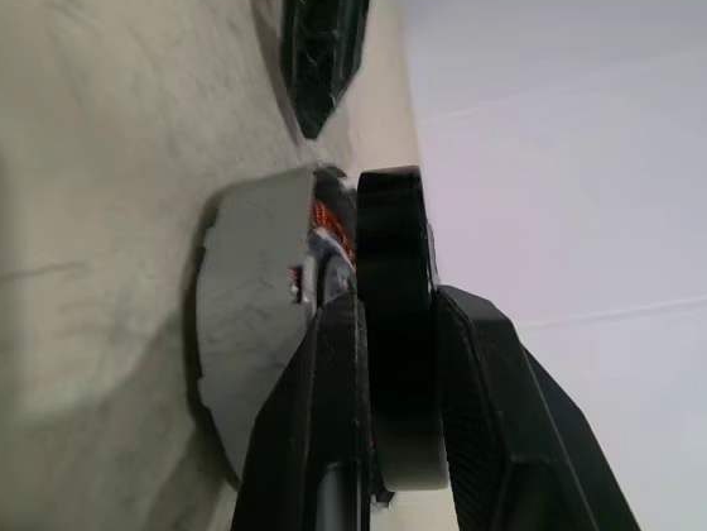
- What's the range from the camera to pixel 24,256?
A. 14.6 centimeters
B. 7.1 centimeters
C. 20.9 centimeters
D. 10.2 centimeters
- B.
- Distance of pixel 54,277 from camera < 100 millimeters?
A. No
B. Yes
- B.
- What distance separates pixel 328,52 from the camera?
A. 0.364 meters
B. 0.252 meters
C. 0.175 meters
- C.
